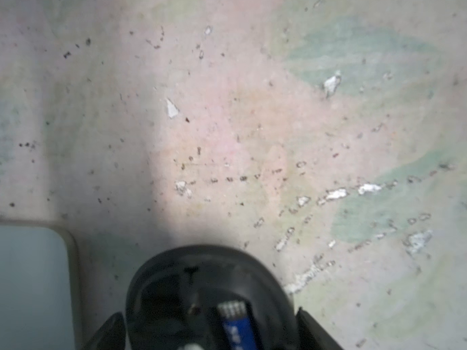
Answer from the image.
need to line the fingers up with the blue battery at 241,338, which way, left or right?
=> Right, judging by the image.
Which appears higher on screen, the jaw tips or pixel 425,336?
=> The jaw tips are higher in the frame.
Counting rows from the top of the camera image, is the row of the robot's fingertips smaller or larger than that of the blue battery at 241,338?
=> The row number is smaller for the robot's fingertips.
